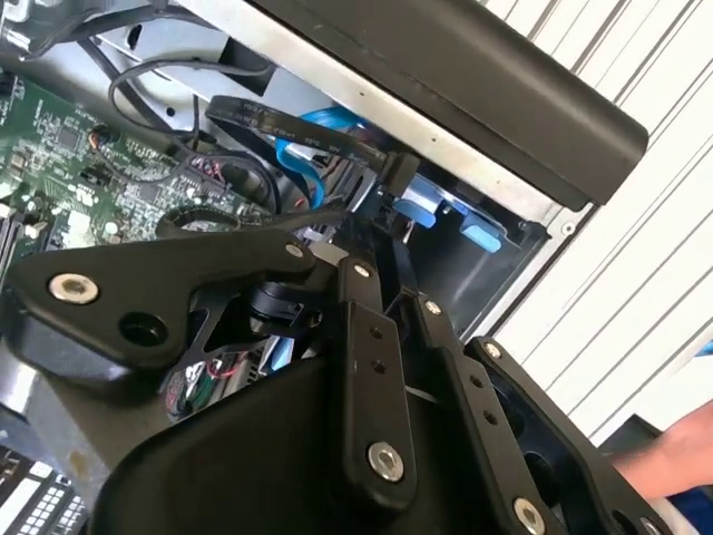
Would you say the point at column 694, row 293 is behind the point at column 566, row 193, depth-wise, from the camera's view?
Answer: yes
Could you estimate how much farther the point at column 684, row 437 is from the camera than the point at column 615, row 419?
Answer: about 136 millimetres
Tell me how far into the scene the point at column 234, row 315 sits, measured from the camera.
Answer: about 106 millimetres
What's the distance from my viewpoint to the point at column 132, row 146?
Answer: about 294 millimetres
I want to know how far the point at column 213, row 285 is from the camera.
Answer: about 90 millimetres
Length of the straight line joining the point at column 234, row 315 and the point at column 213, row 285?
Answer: about 18 millimetres
